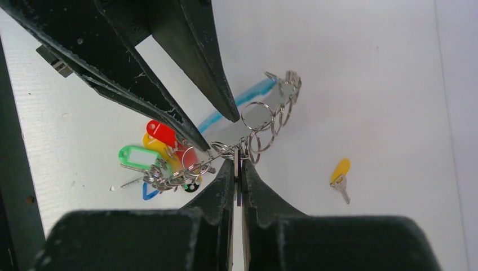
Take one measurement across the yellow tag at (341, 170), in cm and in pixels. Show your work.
True size ≈ 4.9 cm
Edge pixels: (333, 184), (348, 159)
Size in the image = √((348 − 333)² + (184 − 159)²) = 29 px
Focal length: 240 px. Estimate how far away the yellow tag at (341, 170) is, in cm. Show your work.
Depth = focal length × true size / size in the image = 240 × 4.9 / 29 = 40.6 cm
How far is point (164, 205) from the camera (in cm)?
29.4
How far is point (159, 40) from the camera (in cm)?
15.1
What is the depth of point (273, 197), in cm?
8.8
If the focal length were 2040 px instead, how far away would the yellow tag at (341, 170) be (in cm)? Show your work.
Depth = focal length × true size / size in the image = 2040 × 4.9 / 29 = 344.7 cm
